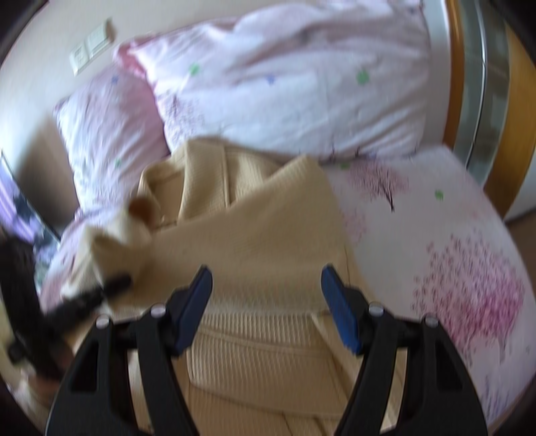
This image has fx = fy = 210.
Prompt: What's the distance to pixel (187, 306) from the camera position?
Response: 8.1 cm

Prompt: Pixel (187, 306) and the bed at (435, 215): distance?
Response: 34.5 cm

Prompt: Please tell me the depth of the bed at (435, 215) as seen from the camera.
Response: 24.8 cm

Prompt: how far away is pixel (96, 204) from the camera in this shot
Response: 42.9 cm

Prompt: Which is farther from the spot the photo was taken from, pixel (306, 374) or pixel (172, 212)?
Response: pixel (172, 212)

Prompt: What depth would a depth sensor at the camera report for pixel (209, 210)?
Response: 30.0 cm

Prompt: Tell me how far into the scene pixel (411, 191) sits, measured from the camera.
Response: 29.2 cm

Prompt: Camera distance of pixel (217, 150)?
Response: 31.8 cm

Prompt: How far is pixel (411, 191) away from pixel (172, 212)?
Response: 41.3 cm

